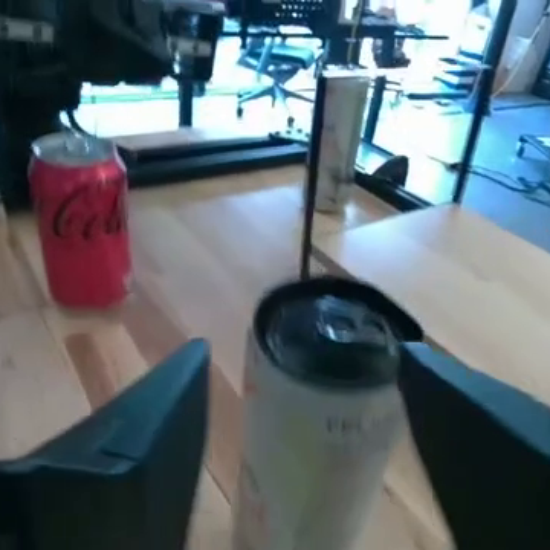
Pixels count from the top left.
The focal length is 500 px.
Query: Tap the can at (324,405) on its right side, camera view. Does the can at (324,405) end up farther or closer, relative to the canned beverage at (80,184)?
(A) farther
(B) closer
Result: (B) closer
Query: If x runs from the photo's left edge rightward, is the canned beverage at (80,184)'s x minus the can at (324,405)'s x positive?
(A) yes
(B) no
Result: (B) no
